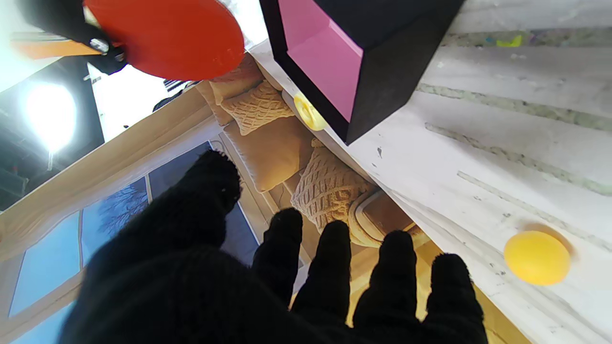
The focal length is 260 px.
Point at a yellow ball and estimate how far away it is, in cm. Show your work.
Location: (536, 258)
Edge pixels: (525, 281), (549, 234)
Apparent size = √((549 - 525)² + (281 - 234)²) = 53 px
Actual size ≈ 4.1 cm
Depth = focal length × actual size / apparent size = 260 × 4.1 / 53 = 20.1 cm
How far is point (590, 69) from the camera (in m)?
0.118
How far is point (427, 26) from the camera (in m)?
0.142
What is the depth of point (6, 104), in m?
3.091
